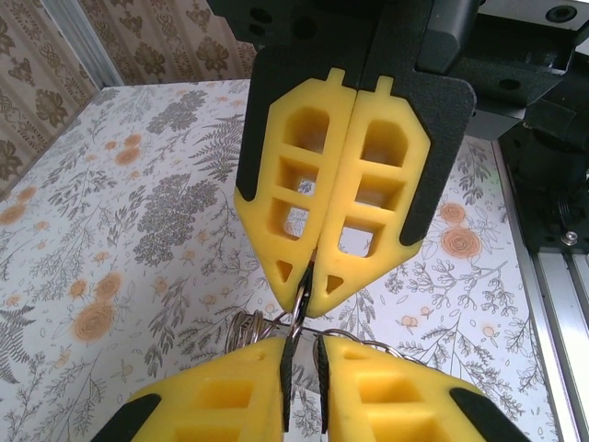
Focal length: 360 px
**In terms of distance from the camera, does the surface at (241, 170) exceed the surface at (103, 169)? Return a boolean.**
False

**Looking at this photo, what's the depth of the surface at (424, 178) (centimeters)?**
8.6 cm, roughly.

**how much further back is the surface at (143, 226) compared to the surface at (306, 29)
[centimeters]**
About 37.3 cm.

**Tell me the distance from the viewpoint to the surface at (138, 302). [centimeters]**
Roughly 39.1 cm from the viewpoint.

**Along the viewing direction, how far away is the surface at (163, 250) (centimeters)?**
43.2 cm, roughly.

